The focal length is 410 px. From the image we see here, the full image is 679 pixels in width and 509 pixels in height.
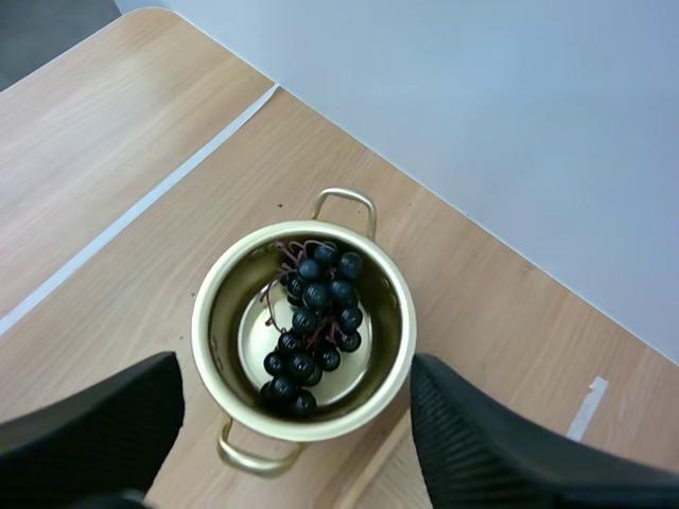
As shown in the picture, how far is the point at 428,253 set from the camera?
41.1cm

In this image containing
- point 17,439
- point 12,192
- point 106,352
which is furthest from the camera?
point 12,192

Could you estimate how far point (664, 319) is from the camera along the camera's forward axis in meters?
0.351

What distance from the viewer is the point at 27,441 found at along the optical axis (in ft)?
0.206

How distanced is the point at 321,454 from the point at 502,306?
0.214 meters

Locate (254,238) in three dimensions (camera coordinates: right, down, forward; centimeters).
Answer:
(-7.0, -1.6, 33.0)

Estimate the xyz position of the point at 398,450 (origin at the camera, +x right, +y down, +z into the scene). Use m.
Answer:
(0.046, 0.156, 0.334)

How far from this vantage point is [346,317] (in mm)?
326

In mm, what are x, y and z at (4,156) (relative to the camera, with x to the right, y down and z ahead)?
(-351, -107, 424)

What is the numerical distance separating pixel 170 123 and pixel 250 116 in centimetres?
8.8

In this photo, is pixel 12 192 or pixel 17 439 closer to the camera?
pixel 17 439

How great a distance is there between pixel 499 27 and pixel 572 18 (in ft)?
0.144

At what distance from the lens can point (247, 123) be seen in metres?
0.458

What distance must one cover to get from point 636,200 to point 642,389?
0.196 meters

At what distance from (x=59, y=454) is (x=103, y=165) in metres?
0.432

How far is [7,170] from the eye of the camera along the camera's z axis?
418 millimetres

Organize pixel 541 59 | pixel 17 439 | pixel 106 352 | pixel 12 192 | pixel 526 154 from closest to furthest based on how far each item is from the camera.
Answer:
pixel 17 439, pixel 541 59, pixel 526 154, pixel 106 352, pixel 12 192

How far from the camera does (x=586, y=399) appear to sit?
1.202ft

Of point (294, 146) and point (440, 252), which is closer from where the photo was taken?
point (440, 252)

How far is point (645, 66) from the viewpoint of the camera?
220 millimetres

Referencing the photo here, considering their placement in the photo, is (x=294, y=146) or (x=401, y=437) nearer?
(x=401, y=437)

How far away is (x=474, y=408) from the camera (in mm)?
80

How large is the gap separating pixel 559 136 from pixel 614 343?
222mm
